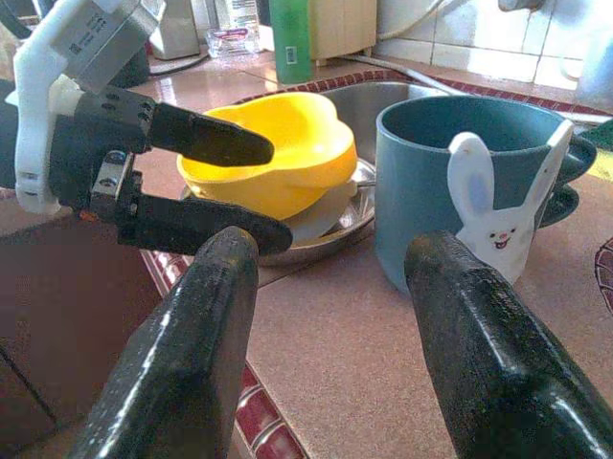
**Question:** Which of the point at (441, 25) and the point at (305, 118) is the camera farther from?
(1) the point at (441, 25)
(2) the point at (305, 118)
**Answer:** 1

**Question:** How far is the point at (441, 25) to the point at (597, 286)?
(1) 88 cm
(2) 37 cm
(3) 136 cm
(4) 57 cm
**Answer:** 4

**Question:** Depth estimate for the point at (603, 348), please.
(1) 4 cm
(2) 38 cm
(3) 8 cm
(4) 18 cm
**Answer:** 4

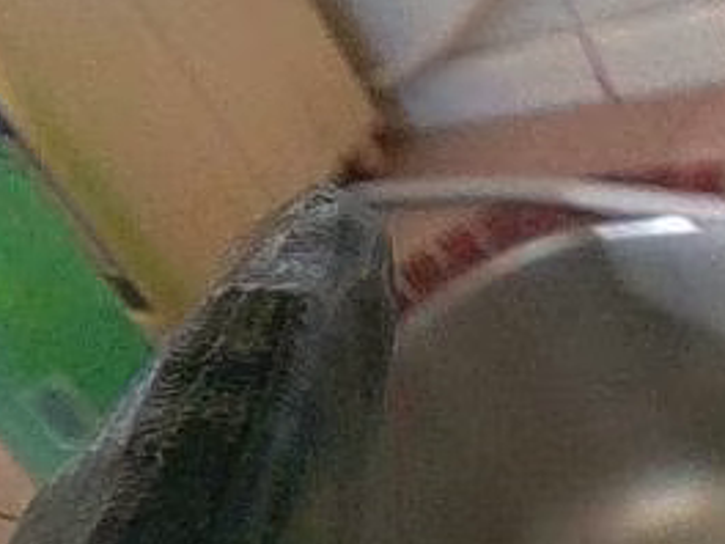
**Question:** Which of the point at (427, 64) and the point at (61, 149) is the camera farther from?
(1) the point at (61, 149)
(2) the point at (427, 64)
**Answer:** 2

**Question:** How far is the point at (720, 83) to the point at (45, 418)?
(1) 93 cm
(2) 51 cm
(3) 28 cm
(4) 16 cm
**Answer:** 3

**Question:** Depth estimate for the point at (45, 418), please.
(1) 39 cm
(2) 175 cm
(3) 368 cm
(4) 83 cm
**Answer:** 1

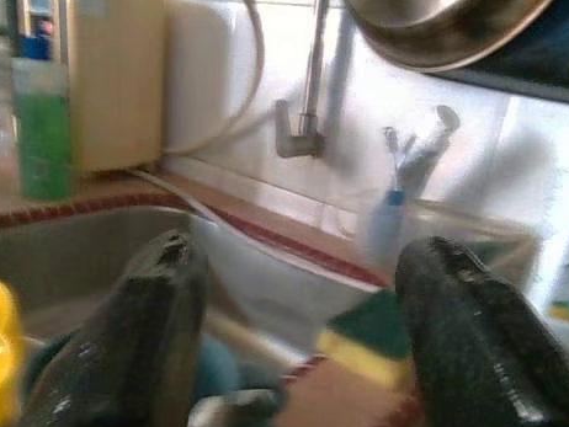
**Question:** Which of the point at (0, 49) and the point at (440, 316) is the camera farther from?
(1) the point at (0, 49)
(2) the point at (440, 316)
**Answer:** 1

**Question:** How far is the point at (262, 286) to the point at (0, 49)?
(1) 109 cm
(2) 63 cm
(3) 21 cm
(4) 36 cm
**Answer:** 2

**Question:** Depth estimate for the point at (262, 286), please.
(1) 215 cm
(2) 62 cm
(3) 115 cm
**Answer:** 2

